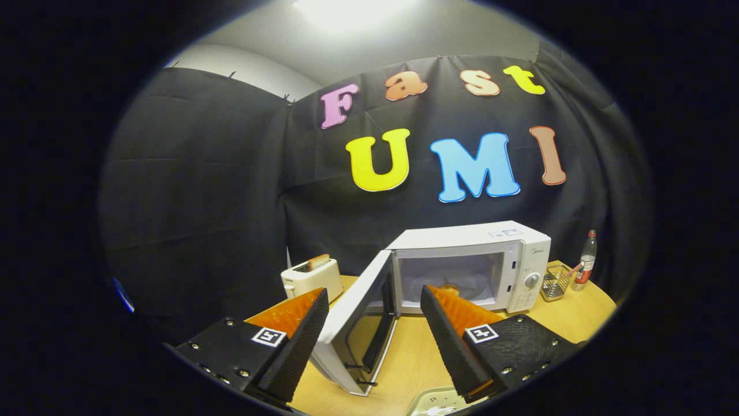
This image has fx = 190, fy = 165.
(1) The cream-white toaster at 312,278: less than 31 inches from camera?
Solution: Yep.
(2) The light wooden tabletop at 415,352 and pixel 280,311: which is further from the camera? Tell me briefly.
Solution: Looks like the light wooden tabletop at 415,352.
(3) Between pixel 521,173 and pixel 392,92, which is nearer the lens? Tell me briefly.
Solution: Pixel 521,173 is the nearer one.
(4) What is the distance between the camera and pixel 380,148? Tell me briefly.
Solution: Pixel 380,148 sits about 32.3 inches away.
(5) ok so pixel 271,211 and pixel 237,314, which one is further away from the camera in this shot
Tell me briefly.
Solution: Pixel 271,211.
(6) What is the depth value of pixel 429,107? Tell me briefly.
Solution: Roughly 27.8 inches from the viewpoint.
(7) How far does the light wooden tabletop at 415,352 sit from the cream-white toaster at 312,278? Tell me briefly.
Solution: Estimated: 14.8 inches.
